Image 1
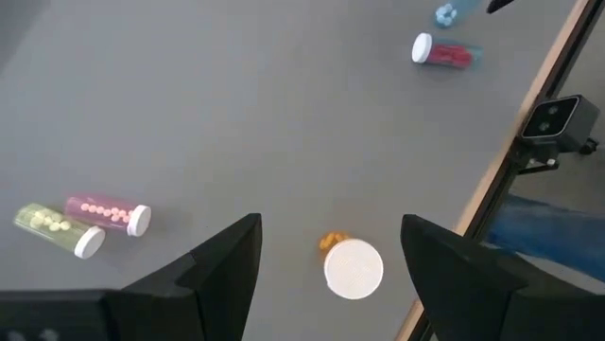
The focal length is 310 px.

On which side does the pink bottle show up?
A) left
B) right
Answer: A) left
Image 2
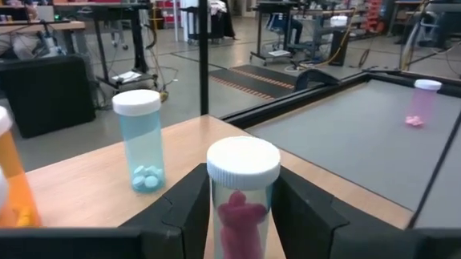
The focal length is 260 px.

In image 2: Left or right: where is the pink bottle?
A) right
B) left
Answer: A) right
